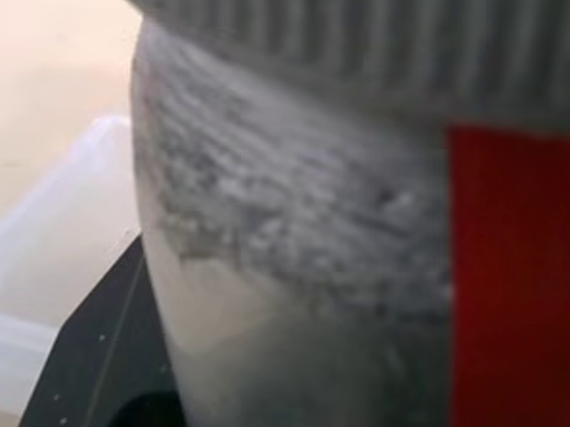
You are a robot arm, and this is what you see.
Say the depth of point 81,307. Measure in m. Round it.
0.07 metres.
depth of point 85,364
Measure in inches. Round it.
3 inches.
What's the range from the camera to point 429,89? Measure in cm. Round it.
5 centimetres.
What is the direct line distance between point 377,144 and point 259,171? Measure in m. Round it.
0.01 metres.
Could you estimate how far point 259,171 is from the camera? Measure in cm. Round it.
6 centimetres.
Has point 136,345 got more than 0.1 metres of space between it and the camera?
No.
